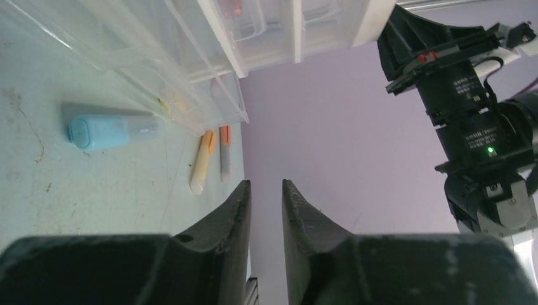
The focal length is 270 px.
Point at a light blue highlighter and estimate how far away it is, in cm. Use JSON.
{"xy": [98, 131], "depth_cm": 18.2}
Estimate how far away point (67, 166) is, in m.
0.175
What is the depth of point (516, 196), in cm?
27.6
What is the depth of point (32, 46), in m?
0.159
